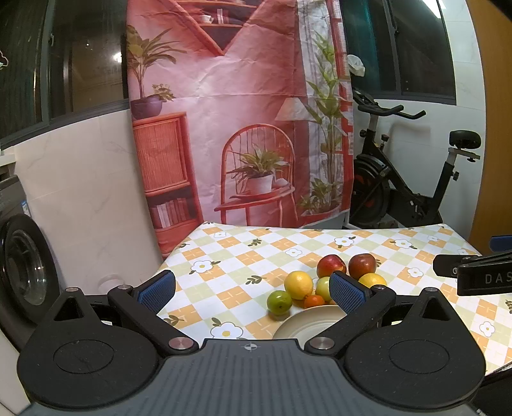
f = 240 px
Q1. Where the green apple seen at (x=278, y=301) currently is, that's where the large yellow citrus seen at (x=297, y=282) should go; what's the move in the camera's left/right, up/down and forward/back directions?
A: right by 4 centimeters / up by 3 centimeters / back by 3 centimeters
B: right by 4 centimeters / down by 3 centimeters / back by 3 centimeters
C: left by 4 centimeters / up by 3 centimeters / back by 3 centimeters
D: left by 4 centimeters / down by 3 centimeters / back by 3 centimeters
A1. D: left by 4 centimeters / down by 3 centimeters / back by 3 centimeters

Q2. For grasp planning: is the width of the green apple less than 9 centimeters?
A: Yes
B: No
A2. A: Yes

